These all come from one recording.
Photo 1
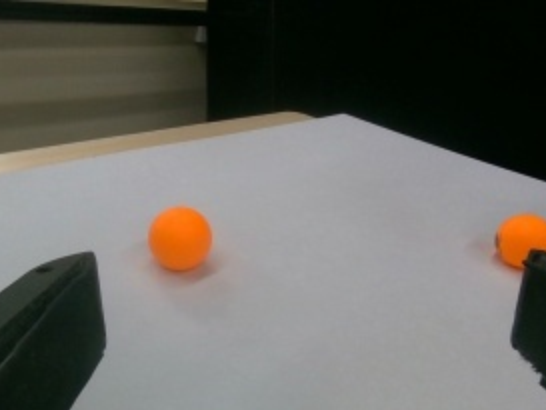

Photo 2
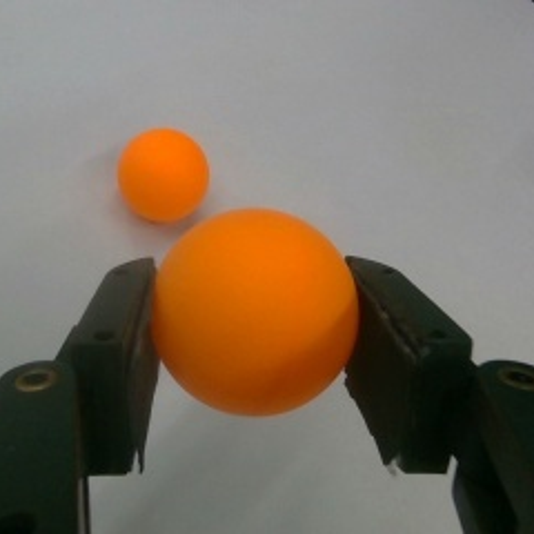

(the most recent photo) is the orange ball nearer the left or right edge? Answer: left
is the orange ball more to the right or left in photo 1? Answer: left
